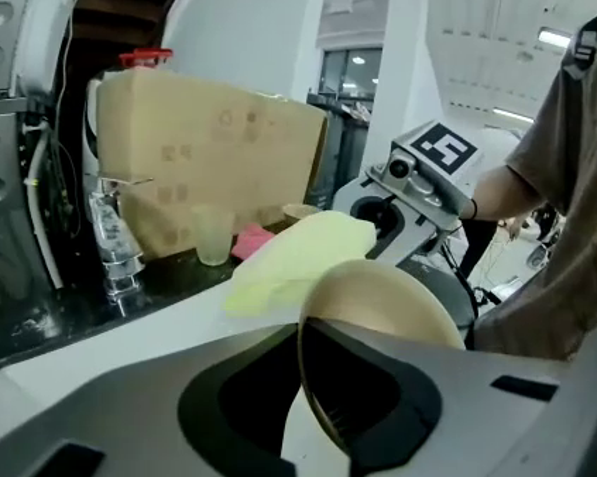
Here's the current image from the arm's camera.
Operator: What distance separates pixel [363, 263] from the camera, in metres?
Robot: 0.136
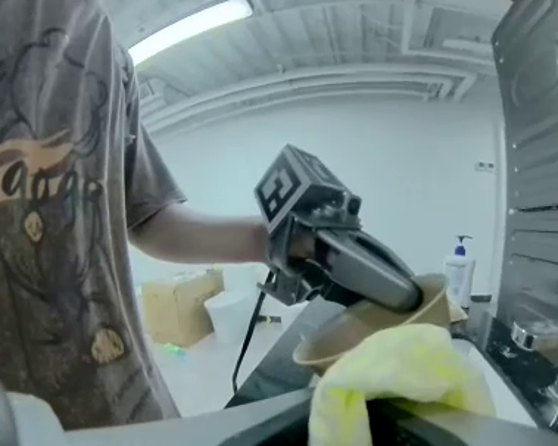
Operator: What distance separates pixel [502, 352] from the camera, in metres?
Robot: 0.209
